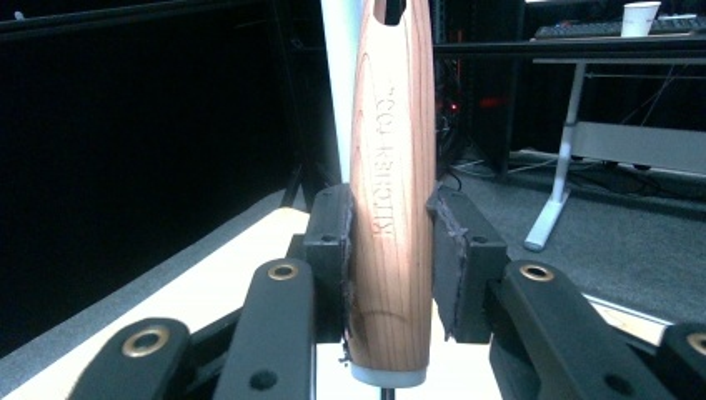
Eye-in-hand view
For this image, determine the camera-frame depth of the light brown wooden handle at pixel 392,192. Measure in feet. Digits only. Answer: 0.3
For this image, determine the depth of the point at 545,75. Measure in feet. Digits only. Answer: 5.8
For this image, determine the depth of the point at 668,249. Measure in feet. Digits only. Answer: 4.3
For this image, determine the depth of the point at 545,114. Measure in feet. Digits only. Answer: 6.1
